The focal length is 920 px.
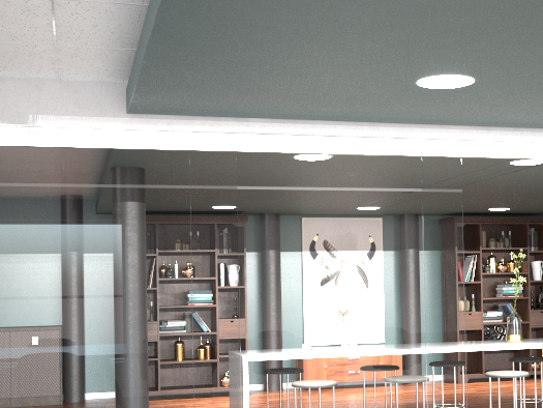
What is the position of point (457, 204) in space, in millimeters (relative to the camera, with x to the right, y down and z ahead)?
(1039, 1, 5067)

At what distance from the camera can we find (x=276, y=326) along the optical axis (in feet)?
15.7

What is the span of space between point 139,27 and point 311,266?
5.55ft

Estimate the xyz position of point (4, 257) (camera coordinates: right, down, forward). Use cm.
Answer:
(-127, 26, 454)

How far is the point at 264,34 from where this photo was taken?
3.21m

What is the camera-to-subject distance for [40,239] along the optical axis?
458 cm

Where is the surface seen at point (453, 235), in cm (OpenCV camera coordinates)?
(101, 17, 504)

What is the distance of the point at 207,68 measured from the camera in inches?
145

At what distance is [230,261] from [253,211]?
287 mm

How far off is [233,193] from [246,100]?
0.65 metres

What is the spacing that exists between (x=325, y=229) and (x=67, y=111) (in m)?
1.42

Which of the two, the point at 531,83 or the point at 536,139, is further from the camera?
the point at 536,139

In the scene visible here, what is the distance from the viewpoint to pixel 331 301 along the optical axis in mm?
4853

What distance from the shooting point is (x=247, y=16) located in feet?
9.82

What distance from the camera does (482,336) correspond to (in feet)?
35.1

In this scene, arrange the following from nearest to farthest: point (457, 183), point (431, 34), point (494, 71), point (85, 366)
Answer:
point (431, 34) < point (494, 71) < point (85, 366) < point (457, 183)

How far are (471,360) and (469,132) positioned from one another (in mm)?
6561

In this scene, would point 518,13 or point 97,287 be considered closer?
point 518,13

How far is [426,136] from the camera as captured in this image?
195 inches

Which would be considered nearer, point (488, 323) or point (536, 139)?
point (536, 139)

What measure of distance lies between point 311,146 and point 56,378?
174cm

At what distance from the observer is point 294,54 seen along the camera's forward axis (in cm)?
347

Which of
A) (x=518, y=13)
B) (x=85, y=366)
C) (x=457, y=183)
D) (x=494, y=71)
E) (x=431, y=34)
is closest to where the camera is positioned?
(x=518, y=13)
